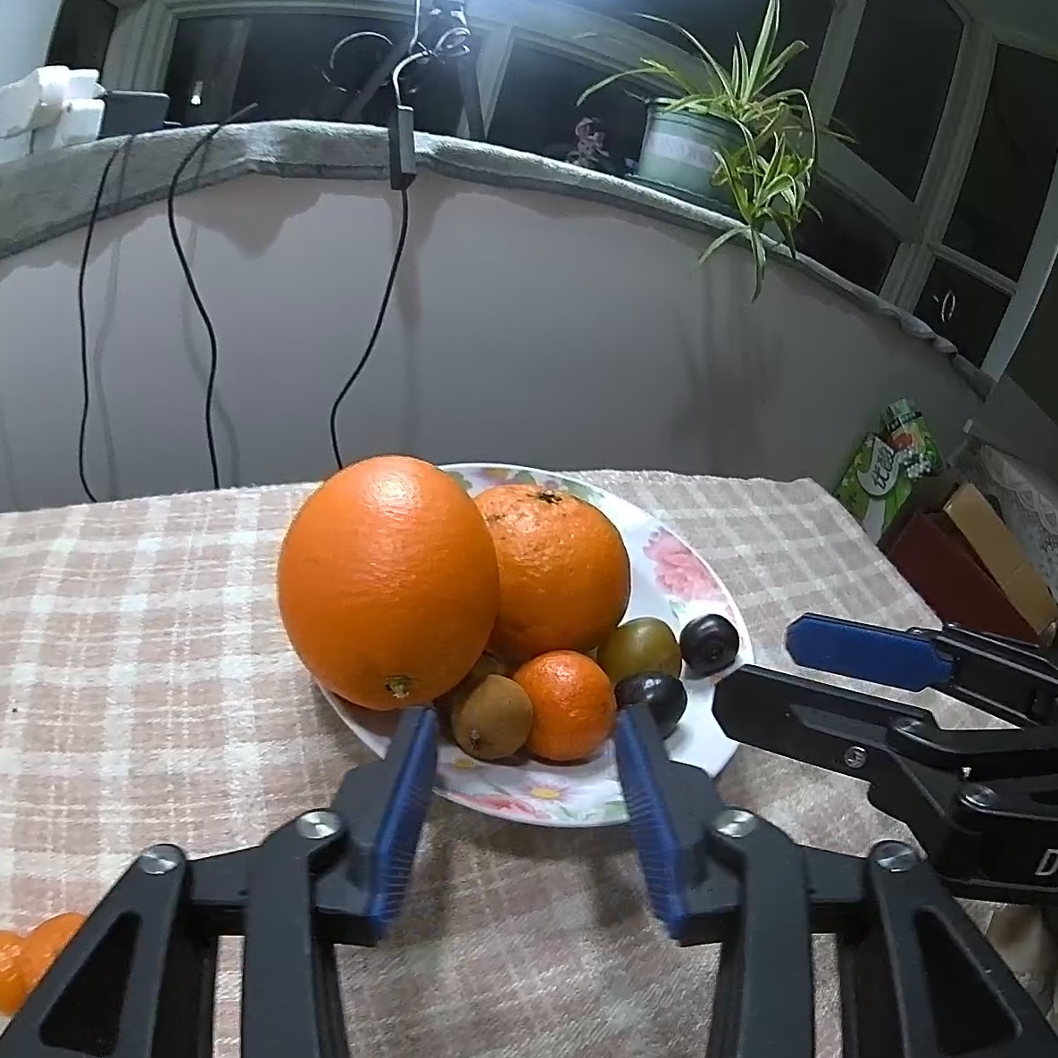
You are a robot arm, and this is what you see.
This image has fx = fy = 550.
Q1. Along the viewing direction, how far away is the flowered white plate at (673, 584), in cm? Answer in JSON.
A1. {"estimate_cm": 24.7}

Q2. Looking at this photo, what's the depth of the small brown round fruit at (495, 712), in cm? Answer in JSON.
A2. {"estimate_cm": 15.7}

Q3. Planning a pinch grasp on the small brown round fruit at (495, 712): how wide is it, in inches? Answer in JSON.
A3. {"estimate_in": 1.0}

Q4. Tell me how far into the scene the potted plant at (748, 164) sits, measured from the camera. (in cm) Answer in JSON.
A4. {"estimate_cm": 33.7}

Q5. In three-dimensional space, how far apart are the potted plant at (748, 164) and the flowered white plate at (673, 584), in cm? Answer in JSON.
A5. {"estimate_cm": 38.3}

